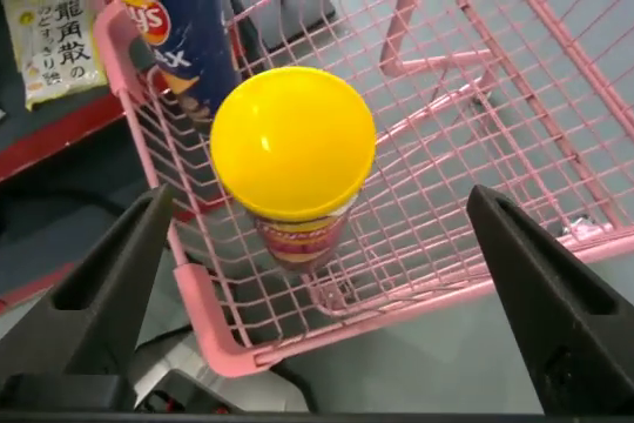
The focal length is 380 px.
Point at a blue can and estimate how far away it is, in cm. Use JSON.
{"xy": [179, 24], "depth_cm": 24.9}
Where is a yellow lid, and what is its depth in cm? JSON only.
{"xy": [294, 129], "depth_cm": 15.6}
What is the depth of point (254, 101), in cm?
16.0
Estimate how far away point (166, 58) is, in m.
0.28
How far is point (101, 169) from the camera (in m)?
0.99
